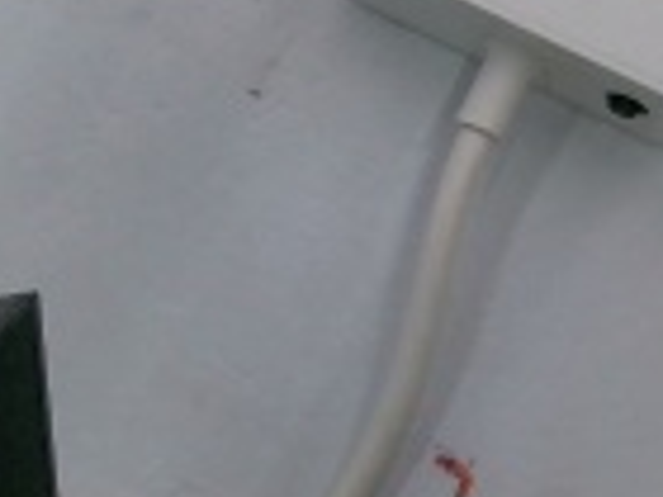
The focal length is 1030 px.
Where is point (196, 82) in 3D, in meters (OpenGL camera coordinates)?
(-0.030, 0.036, -0.229)

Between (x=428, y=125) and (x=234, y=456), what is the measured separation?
83mm

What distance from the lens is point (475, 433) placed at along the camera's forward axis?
0.218 meters

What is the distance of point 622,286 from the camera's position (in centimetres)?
22.0

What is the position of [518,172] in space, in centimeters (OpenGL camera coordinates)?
(4.0, 1.6, -22.3)

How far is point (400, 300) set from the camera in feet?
0.728

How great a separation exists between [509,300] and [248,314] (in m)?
0.056

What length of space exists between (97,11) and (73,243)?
0.169ft

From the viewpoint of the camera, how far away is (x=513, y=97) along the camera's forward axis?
0.685 feet

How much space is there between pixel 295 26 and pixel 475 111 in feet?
0.154

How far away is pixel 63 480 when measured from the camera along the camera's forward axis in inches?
8.73

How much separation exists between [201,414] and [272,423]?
16mm

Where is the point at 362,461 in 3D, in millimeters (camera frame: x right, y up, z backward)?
(6, -45, -214)

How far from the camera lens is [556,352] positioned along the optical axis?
21.9cm

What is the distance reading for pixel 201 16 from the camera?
0.230 metres

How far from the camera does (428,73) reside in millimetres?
226

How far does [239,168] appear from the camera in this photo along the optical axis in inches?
8.92
